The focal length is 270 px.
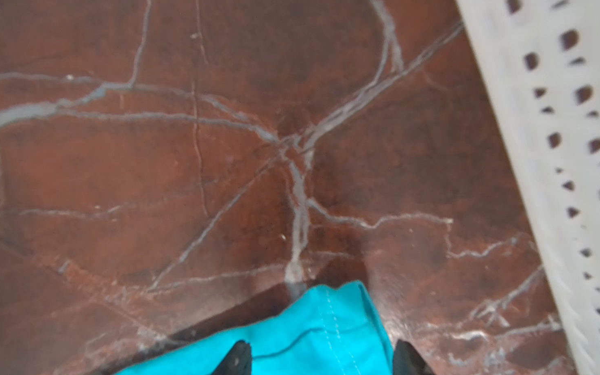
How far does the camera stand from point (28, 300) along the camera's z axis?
0.103 m

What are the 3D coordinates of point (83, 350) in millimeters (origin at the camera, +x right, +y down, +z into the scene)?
(-81, 57, 107)

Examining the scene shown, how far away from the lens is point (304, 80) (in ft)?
0.312

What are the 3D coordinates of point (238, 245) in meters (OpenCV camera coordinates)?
(-0.022, 0.020, 0.103)

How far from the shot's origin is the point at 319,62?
0.094 m

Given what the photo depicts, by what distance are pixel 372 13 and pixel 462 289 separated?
0.107 meters

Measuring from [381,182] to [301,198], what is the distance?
31 mm

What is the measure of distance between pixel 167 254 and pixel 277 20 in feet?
0.279

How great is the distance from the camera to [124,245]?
10.2 cm

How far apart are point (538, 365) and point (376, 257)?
0.321 ft

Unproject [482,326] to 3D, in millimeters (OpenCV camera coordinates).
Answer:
(81, 57, 113)

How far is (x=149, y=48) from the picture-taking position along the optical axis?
92mm

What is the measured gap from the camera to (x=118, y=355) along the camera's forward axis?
0.108 meters

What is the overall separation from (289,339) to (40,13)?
0.129 metres

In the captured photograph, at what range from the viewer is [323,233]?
104 mm

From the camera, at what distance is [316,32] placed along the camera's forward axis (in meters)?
0.093

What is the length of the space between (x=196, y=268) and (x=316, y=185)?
0.052 meters

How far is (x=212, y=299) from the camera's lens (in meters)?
0.106
